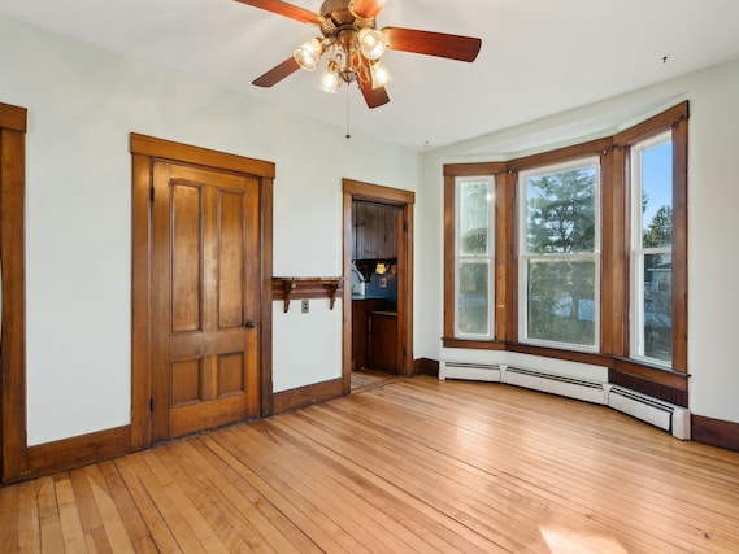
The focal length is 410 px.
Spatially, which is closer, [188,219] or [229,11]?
[229,11]

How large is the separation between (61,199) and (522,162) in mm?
4321

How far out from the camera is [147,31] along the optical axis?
2607mm

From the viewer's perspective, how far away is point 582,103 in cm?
366

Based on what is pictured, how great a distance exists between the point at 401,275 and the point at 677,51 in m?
3.24

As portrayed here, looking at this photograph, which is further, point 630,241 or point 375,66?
point 630,241

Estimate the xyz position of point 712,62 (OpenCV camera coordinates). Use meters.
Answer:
(2.51, -1.57, 2.94)

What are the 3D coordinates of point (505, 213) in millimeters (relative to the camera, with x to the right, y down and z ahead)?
(1605, -748, 4748)

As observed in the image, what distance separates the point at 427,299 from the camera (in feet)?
16.8

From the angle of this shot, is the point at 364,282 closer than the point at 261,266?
No

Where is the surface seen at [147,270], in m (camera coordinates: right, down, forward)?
(-1.63, -0.05, 3.00)

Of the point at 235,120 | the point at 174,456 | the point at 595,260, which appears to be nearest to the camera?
the point at 174,456

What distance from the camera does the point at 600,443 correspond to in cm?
310

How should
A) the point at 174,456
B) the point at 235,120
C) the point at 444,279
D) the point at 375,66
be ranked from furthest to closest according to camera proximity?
1. the point at 444,279
2. the point at 235,120
3. the point at 174,456
4. the point at 375,66

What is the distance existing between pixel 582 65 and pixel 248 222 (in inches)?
115

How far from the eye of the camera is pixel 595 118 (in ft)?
12.1

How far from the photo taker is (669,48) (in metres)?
2.76

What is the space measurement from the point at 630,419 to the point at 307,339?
119 inches

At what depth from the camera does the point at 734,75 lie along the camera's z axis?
290 centimetres

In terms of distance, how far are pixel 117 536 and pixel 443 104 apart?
3.82 metres

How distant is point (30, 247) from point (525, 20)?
3.35 metres

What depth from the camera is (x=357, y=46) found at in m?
2.04

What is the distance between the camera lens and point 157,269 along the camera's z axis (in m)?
3.07
